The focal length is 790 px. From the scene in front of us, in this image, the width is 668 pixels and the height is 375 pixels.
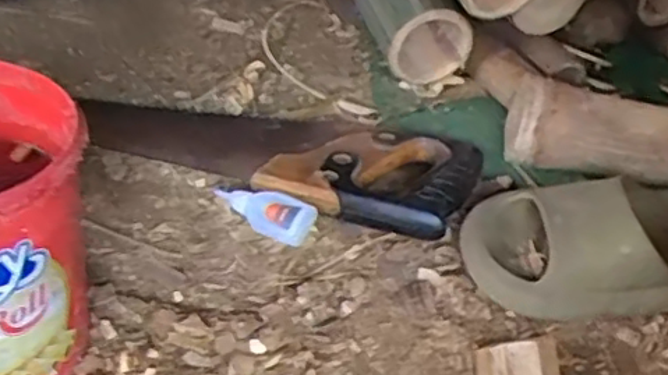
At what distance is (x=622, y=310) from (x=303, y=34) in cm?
41.2

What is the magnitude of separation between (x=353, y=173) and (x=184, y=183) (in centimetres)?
12.7

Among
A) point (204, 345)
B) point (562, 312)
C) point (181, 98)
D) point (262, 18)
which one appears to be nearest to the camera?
point (204, 345)

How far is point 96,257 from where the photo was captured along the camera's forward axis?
0.534 metres

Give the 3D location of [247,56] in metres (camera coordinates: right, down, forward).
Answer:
(-0.083, -0.126, 0.760)

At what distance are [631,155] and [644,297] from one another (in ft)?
0.424

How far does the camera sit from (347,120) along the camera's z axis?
690mm

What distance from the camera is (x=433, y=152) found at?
638mm

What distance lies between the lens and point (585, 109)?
0.608m

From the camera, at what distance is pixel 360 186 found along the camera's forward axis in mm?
585

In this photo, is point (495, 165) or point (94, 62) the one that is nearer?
point (495, 165)

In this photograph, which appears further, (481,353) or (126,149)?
(126,149)

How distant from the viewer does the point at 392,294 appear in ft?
1.757

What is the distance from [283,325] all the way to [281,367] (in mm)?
33

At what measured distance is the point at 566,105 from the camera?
60.9cm

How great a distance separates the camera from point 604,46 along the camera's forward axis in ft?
2.681

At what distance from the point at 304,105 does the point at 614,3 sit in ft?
1.123

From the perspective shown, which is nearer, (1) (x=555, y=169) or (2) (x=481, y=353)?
(2) (x=481, y=353)

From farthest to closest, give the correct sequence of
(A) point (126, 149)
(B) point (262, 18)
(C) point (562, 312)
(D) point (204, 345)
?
(B) point (262, 18), (A) point (126, 149), (C) point (562, 312), (D) point (204, 345)

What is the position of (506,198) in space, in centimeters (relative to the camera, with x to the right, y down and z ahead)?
(12.4, 0.8, 57.6)

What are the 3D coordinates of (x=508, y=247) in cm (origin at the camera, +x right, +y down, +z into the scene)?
(12.1, 4.2, 55.7)

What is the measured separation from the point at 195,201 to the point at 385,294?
0.514 feet

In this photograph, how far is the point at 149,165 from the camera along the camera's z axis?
0.598m
